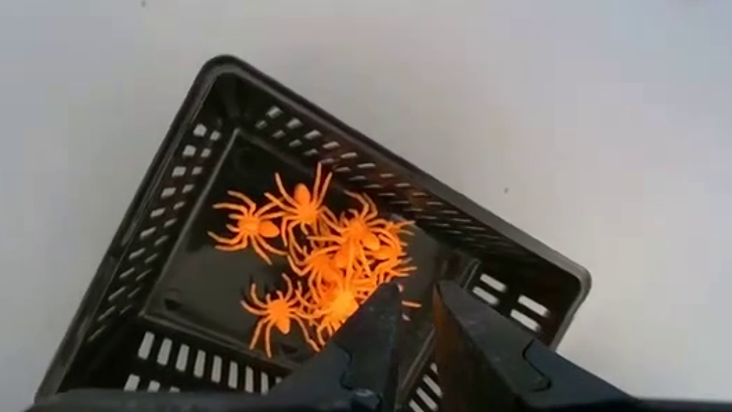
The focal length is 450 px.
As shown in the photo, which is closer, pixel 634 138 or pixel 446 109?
pixel 446 109

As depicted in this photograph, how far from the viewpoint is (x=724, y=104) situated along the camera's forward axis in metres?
0.253

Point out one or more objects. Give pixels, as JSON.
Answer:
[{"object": "black mesh tray", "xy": [136, 255]}]

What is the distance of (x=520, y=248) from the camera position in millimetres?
162

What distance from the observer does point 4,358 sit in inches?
6.40

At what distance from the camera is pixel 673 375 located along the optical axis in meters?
0.282

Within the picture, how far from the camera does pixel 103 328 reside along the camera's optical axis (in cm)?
14.0

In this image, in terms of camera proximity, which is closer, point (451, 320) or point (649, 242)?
point (451, 320)

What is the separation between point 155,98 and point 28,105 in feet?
0.135

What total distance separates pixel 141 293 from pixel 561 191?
199 mm

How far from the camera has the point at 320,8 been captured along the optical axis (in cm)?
17.8

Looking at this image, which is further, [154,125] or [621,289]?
[621,289]

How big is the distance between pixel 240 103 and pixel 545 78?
147 mm

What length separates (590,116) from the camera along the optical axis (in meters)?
0.227

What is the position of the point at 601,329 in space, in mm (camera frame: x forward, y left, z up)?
(255, -135, -71)

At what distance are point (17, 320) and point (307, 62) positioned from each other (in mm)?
147

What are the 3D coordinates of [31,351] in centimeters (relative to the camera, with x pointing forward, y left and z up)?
(16.5, 12.8, -5.6)

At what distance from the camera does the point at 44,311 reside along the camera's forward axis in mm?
164
